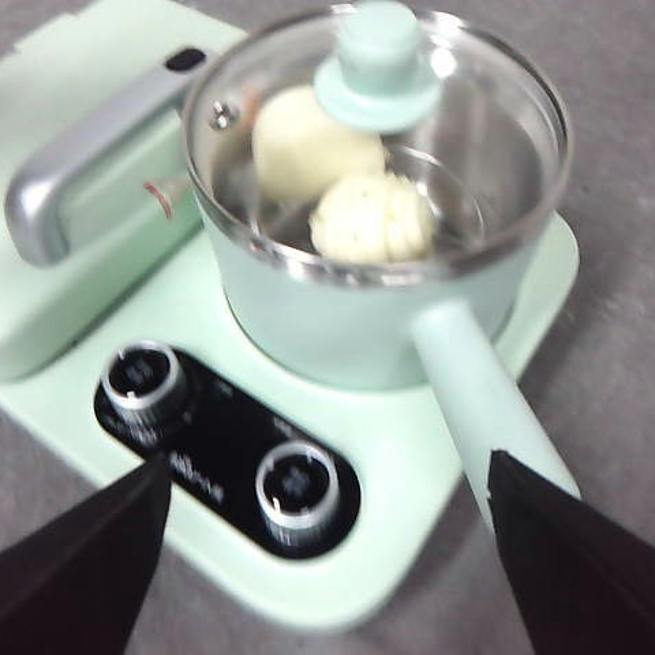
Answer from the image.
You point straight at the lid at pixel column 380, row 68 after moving 18 mm to the right and 78 mm up.
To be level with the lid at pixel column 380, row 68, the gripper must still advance 135 mm.
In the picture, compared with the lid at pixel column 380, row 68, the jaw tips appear lower.
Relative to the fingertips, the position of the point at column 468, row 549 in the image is lower.
